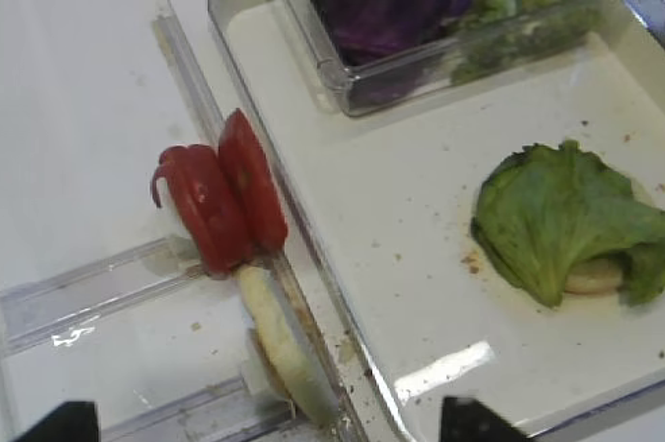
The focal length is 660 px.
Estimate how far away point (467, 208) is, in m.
0.401
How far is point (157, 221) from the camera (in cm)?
41.7
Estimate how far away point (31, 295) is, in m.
0.401
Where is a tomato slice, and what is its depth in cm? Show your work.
Location: (243, 162)
Opposite edges: (226, 123), (281, 247)
Span in the image = sqrt((281 - 226)**2 + (247 - 123)**2) = 136 px
True span ~ 7.8 cm
Distance from the camera = focal length * true span / span in the image = 660 * 7.8 / 136 = 37.9 cm
